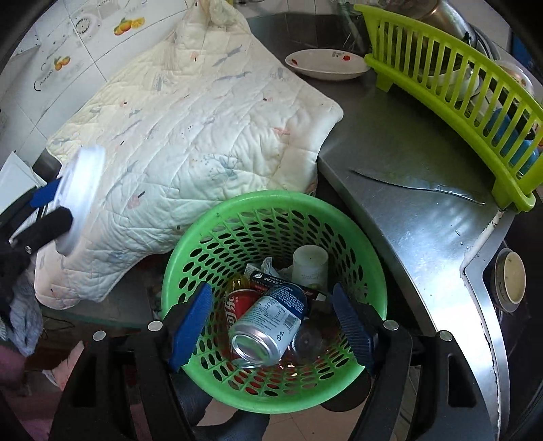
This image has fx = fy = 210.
Which of these is closer to the viewer: the spot at (344, 166) or the spot at (343, 117)?
Answer:
The spot at (344, 166).
Depth reading at the spot at (329, 345)? Report lengths in metres.
Answer:
Approximately 0.276 metres.
From where this photo was taken, how far away is the spot at (332, 267)? Report lengths in metres.
Answer:
Approximately 0.318 metres.
Camera-to-spot at (245, 294) range? Report lengths in metres.
Answer:
Approximately 0.297 metres.
Let me know the depth of the spot at (203, 273). Report lengths in metres.
Answer:
Approximately 0.306 metres.
